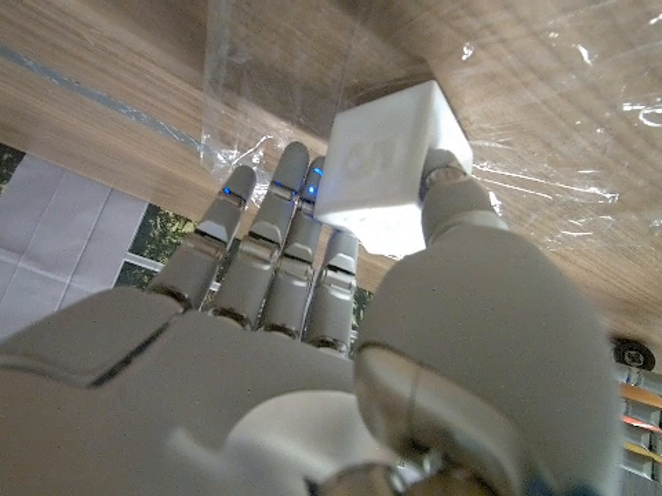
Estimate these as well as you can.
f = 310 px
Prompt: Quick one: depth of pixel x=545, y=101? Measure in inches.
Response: That's 5.2 in.

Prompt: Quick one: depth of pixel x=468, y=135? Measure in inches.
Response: That's 6.3 in.

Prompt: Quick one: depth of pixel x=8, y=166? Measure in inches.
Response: That's 15.3 in.

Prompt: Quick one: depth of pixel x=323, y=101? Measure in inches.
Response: That's 6.6 in.

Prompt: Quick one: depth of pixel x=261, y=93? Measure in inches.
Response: That's 6.8 in.

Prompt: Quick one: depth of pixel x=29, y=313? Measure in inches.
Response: That's 15.0 in.

